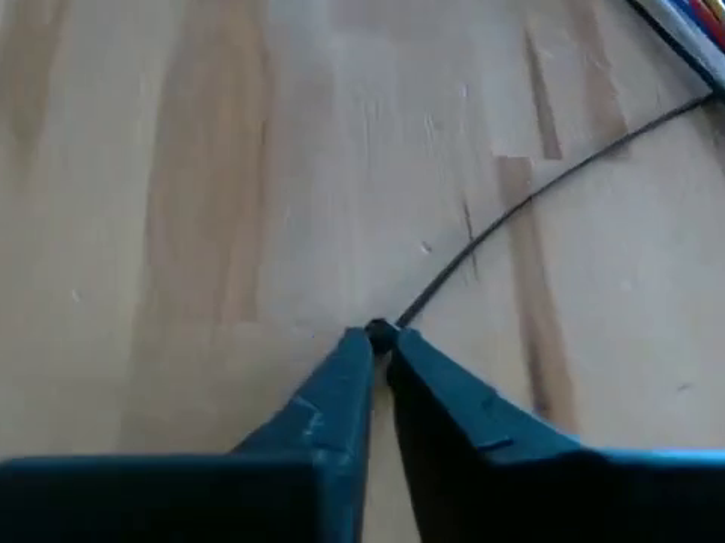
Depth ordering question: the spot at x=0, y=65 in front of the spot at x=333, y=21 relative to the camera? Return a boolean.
true

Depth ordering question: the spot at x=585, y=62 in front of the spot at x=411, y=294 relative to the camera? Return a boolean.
false

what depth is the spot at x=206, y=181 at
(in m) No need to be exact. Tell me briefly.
Maybe 0.12 metres.

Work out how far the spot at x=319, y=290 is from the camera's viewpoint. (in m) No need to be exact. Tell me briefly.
0.11 metres from the camera.

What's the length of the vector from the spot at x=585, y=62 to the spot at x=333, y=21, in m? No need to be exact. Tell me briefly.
About 0.08 metres, straight-line.

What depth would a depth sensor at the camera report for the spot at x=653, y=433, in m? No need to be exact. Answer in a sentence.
It's 0.12 metres away.

